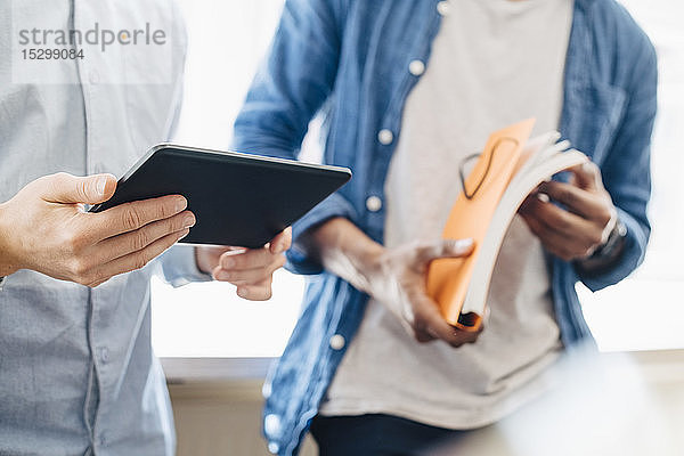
Which is the more distant of the denim shirt pocket and the surface at (40, 225)?
The denim shirt pocket.

Does the surface at (432, 130) appear deeper in the image than the digital tablet located at (229, 192)? Write 1 for yes and 0 for no.
1

Who's farther from the camera here, the orange book located at (491, 214) or the surface at (384, 230)?
The surface at (384, 230).

please estimate depth for the surface at (350, 157)
I need it in m.
Around 1.27 m.

